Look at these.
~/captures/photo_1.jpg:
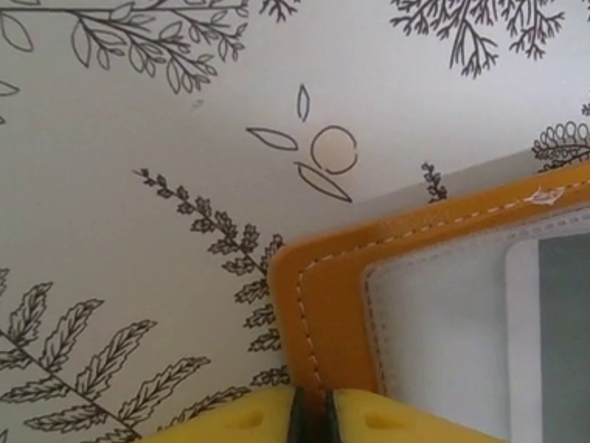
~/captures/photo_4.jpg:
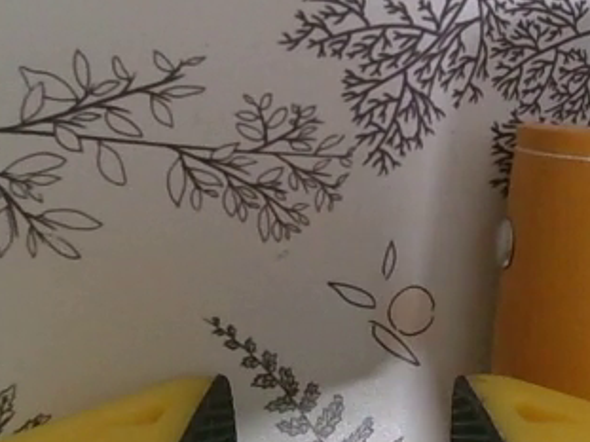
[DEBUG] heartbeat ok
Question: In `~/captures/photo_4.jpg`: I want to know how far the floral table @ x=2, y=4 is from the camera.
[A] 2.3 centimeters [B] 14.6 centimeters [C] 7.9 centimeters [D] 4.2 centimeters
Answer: C

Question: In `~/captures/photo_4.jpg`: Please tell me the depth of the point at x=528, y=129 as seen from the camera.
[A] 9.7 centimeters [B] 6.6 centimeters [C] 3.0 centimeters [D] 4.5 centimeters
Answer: A

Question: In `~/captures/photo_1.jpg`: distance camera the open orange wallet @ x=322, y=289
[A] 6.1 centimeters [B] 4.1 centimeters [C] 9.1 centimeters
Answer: C

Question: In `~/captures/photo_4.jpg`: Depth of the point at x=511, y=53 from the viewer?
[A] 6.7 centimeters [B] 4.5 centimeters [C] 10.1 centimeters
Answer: C

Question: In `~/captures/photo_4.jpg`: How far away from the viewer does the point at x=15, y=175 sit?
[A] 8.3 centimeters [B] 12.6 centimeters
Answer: A

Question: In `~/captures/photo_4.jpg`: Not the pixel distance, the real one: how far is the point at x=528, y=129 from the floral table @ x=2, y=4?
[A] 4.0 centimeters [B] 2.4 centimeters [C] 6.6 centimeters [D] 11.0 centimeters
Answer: C

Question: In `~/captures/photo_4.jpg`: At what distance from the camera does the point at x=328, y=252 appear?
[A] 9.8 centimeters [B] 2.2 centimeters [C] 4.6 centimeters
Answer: A

